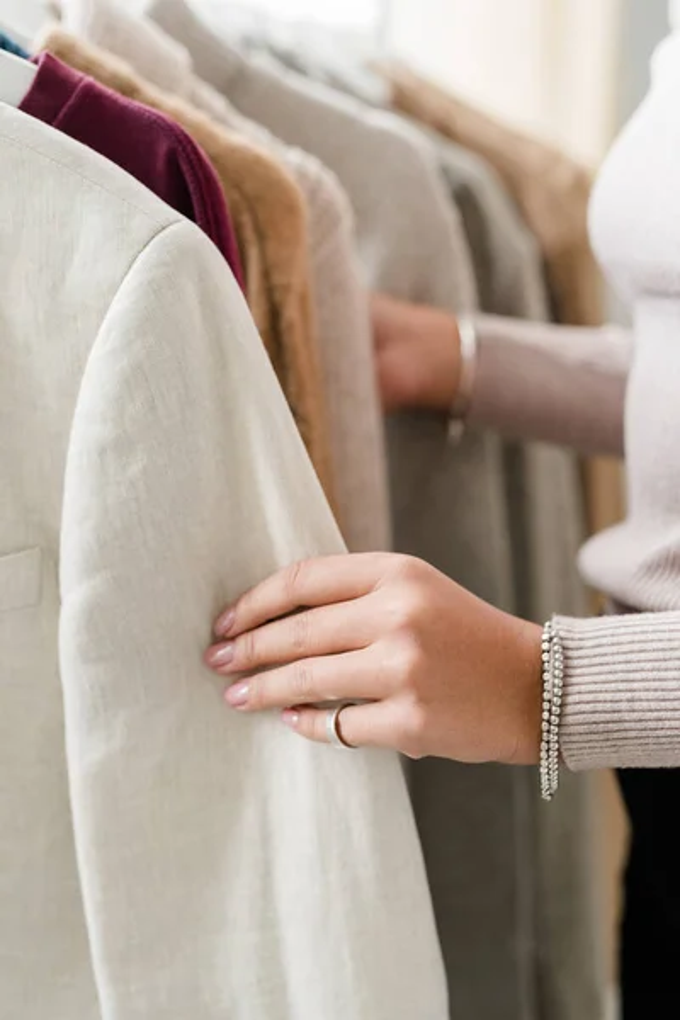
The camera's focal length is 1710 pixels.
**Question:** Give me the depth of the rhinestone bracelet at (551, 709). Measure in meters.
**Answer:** 0.675 meters

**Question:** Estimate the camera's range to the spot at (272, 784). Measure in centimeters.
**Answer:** 68.5 centimeters

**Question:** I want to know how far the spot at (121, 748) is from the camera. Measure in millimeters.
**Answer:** 666 millimeters

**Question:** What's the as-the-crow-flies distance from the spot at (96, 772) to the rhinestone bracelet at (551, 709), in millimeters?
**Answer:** 181 millimeters

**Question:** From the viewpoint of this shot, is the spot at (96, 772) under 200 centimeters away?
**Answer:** Yes

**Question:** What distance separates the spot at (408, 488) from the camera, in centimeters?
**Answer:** 93.4 centimeters

